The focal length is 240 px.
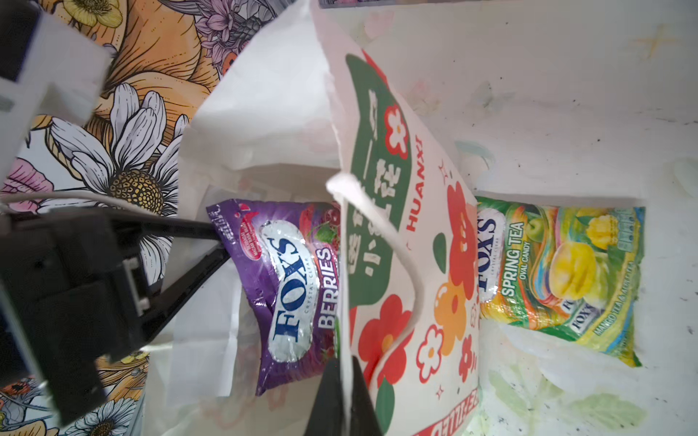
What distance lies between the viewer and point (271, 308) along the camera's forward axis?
157 millimetres

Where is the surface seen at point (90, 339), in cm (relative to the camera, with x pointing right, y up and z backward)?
(-9.5, -3.8, -9.3)

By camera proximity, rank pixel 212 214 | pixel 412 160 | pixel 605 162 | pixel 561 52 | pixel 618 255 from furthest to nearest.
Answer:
pixel 561 52, pixel 605 162, pixel 618 255, pixel 212 214, pixel 412 160

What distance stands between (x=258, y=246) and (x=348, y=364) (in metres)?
0.097

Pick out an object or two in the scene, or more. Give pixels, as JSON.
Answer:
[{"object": "cord handle", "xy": [412, 271]}]

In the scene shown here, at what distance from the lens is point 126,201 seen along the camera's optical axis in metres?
0.402

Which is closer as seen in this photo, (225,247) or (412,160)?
(412,160)

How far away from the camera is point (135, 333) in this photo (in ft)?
0.377

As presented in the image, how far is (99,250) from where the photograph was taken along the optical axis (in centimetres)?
9.1

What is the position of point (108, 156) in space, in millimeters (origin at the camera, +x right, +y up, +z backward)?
(-349, 106, -367)

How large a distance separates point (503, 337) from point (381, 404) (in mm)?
231

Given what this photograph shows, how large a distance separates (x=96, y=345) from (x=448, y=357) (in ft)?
0.599

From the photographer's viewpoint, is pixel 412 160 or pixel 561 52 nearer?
pixel 412 160

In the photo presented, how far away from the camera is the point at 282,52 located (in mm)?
97

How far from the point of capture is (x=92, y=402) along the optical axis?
89 mm

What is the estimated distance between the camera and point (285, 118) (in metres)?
0.125

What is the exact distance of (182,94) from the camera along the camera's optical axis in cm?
41.8
